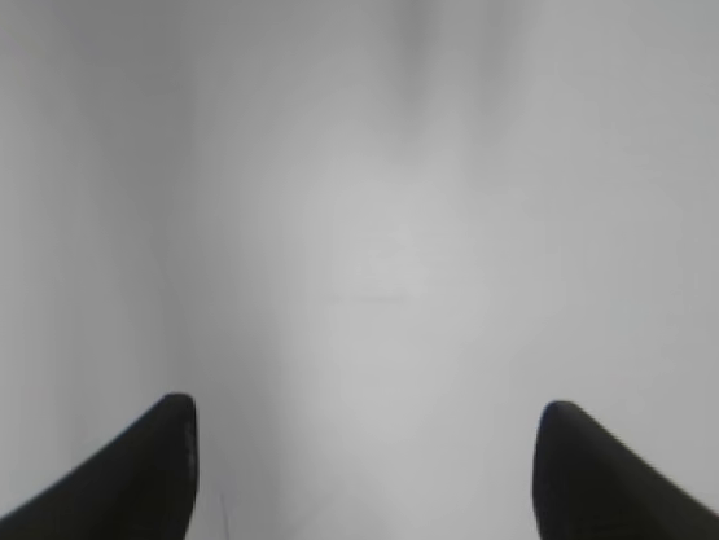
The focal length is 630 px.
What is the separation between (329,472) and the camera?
0.920ft

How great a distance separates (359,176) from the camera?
0.758ft

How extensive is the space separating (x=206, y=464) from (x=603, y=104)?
0.721 ft

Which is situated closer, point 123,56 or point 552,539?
point 552,539

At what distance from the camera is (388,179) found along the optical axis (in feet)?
0.754

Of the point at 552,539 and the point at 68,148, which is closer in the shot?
the point at 552,539

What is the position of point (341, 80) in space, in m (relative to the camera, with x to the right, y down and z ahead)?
(-0.006, -0.065, 0.219)

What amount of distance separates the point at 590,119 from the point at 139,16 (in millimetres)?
157

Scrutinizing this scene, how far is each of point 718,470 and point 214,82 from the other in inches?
9.63

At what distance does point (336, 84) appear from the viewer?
0.220 meters

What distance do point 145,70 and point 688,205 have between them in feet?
0.640

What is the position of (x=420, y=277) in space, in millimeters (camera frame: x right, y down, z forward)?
(23, 3, 242)

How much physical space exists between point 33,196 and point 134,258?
0.045 meters

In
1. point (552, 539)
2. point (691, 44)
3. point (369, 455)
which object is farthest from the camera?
point (369, 455)

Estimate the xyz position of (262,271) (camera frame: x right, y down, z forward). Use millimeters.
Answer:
(-38, 1, 250)

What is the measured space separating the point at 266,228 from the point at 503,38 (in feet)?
0.354

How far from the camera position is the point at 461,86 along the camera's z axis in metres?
0.215

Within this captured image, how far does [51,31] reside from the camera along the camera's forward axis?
8.92 inches

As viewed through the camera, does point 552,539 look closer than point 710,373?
Yes

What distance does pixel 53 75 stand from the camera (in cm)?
23.2

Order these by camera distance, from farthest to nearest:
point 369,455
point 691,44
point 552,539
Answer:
point 369,455 → point 691,44 → point 552,539

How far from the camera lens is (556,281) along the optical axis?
0.772 feet

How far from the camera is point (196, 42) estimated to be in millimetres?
221
